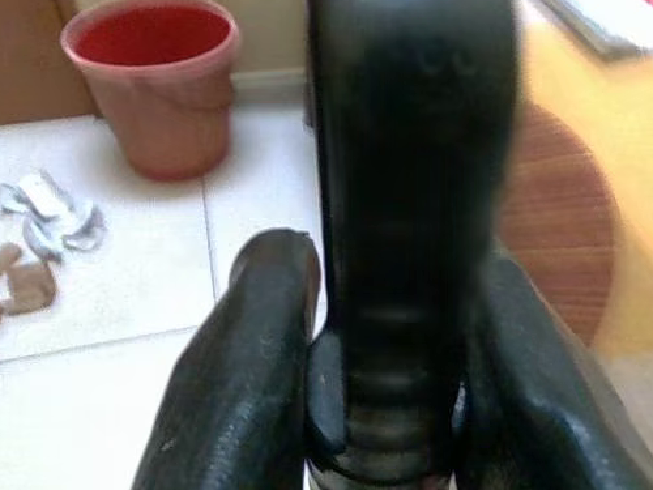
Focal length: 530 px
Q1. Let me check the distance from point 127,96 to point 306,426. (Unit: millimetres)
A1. 875 millimeters

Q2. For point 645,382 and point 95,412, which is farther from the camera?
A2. point 95,412

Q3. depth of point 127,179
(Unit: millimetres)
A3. 1055 millimeters

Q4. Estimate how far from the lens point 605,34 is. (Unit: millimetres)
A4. 425 millimeters

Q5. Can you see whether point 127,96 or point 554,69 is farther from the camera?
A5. point 127,96

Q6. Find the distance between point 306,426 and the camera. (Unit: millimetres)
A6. 71 millimeters

